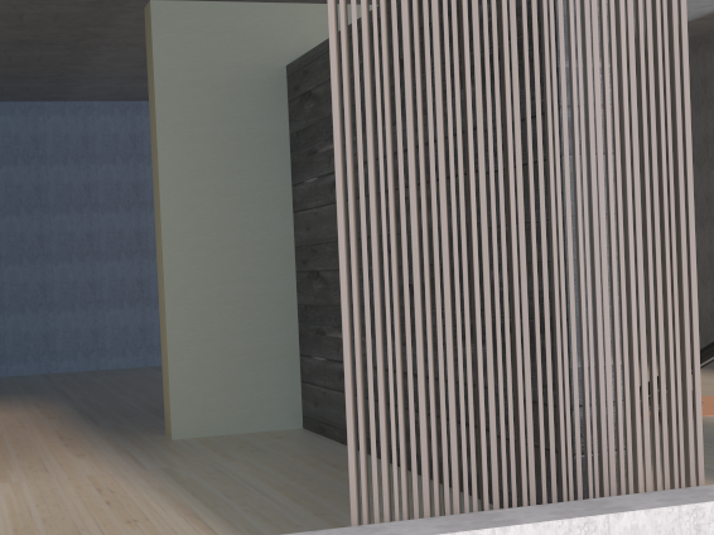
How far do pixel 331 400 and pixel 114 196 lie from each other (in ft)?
19.7

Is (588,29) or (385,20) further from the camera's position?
(588,29)

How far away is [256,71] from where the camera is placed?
6554 millimetres

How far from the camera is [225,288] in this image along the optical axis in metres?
6.47

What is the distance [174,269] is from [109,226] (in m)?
5.30

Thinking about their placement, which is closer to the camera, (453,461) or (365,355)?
(453,461)

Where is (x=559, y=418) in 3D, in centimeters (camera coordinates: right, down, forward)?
(57, 43, 319)

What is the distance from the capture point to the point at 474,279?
3096mm

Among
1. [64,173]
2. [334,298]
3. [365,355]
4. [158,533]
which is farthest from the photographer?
[64,173]

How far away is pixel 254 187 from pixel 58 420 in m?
2.22

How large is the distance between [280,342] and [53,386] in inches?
156

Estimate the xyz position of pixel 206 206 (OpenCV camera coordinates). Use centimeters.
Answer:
(-87, -35, 644)

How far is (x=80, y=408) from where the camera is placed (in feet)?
26.5

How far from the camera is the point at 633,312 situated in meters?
3.27

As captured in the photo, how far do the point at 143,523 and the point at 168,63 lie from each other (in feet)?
10.0

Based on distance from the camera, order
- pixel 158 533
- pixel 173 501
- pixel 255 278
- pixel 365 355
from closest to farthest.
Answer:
1. pixel 158 533
2. pixel 173 501
3. pixel 365 355
4. pixel 255 278

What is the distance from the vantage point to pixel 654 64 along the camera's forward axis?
3369 millimetres

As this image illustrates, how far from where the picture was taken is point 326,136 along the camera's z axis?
600cm

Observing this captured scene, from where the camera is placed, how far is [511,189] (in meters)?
3.14

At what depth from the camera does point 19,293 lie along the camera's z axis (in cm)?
1109

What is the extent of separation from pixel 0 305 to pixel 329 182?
6.17m

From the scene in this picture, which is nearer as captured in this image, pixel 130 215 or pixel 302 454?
pixel 302 454

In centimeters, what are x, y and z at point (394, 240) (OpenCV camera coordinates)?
(10, -7, 302)
